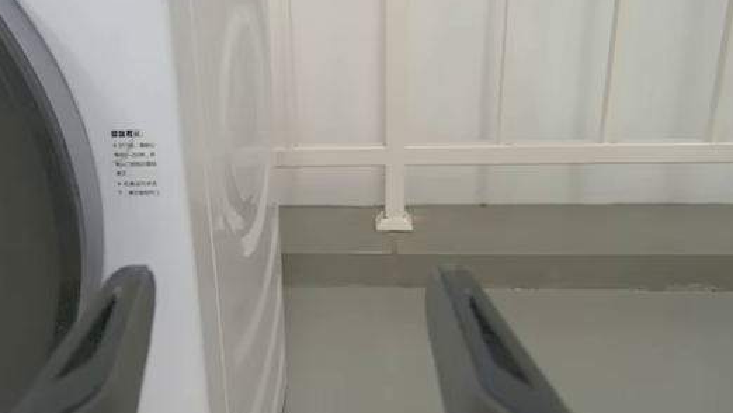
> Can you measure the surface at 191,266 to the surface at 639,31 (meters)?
1.10
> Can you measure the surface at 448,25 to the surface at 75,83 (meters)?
0.95
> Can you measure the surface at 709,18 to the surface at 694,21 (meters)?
0.03
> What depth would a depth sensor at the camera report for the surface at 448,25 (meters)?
1.28
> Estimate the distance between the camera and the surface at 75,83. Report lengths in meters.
0.42
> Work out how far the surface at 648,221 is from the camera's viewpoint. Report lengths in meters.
1.40
